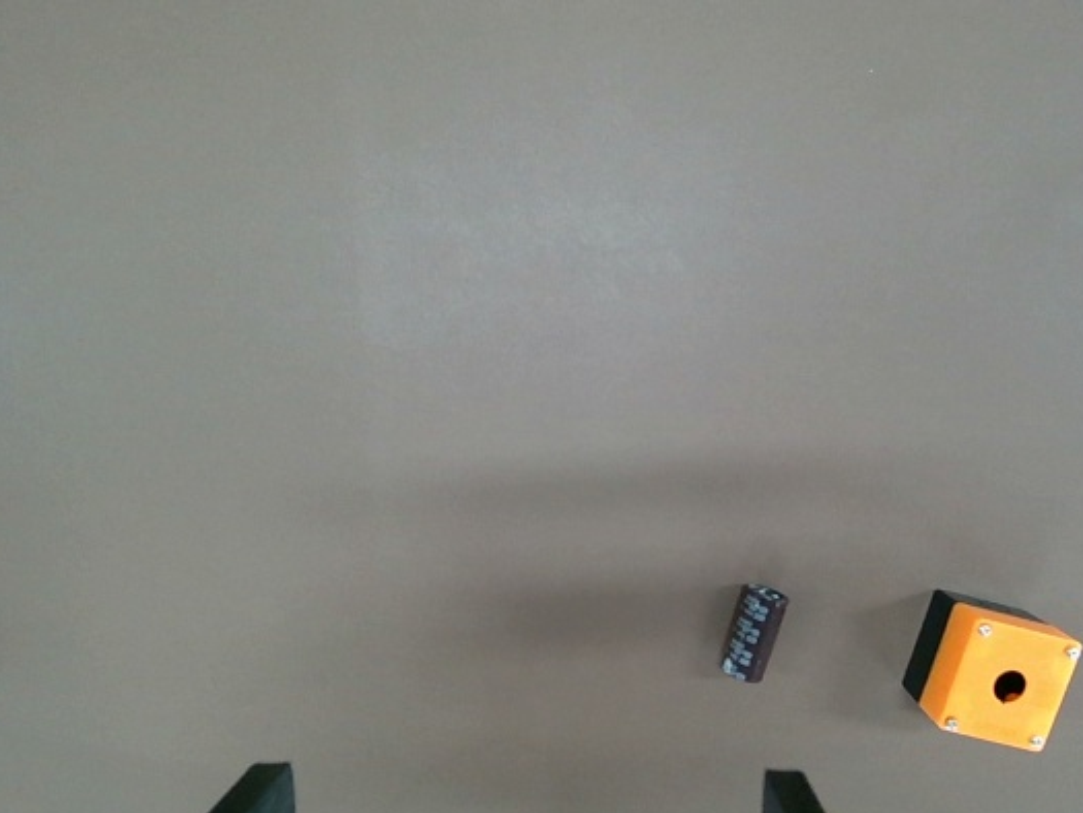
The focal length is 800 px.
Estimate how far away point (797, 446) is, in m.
0.533
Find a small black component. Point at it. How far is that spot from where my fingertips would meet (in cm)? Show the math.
Where the fingertips would meet: at (536, 789), depth ~ 16.4 cm
Small black component: at (753, 630), depth ~ 53.1 cm
Ahead = object depth - fingertip depth = 53.1 - 16.4 = 36.7 cm
Right of the fingertips ~ 12.1 cm
Down from the fingertips ~ 2.8 cm
Total distance = sqrt(ahead**2 + right**2 + down**2) = sqrt(36.7**2 + 12.1**2 + 2.8**2) = 38.7 cm
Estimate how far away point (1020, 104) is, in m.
0.490
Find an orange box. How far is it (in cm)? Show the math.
Location: (991, 673)
Edge pixels: (965, 736), (1011, 614)
Apparent span = sqrt((1011 - 965)**2 + (736 - 614)**2) = 130 px
Physical span ~ 8.3 cm
Distance = focal length * physical span / apparent span = 800 * 8.3 / 130 = 51.1 cm
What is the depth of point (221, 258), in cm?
51.0
